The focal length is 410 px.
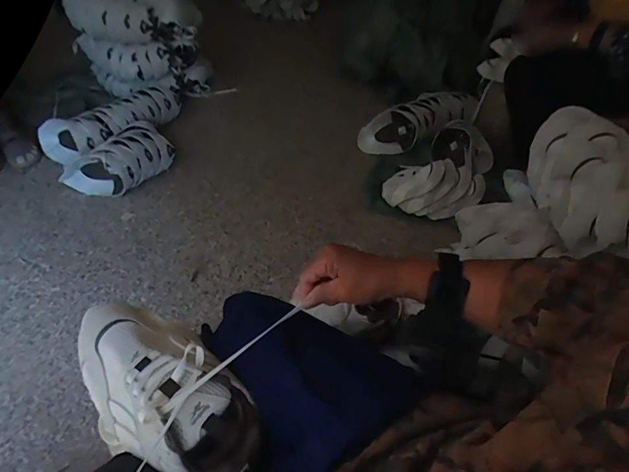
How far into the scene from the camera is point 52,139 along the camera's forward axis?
4.521ft

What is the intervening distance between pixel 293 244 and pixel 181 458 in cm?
81.9

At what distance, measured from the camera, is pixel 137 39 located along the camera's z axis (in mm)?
1484

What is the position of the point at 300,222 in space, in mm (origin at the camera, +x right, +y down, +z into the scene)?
(-42, -40, 1214)

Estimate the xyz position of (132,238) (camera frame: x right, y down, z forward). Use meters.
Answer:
(-0.520, 0.006, 1.159)

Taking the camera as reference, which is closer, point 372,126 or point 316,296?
point 316,296

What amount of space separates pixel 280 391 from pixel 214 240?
0.78 metres

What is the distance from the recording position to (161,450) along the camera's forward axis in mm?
382

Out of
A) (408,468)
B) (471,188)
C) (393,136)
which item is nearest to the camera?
(408,468)

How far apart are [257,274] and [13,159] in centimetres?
96.6

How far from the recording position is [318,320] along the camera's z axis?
44.0cm

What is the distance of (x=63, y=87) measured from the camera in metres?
1.64

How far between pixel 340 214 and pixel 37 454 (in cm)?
90.6

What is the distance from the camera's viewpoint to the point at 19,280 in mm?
1033

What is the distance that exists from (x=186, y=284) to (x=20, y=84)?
45.33 inches

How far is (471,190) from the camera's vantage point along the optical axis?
120.5cm

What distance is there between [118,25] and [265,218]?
0.93 meters

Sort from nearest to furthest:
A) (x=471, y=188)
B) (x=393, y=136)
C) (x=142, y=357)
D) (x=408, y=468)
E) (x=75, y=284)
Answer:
(x=408, y=468) → (x=142, y=357) → (x=75, y=284) → (x=471, y=188) → (x=393, y=136)

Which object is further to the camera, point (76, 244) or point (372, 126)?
point (372, 126)

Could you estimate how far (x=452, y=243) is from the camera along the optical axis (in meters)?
1.11

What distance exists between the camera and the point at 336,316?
435mm

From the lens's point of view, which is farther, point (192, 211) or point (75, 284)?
point (192, 211)

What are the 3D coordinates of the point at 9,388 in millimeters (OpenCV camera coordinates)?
(-640, 321, 852)
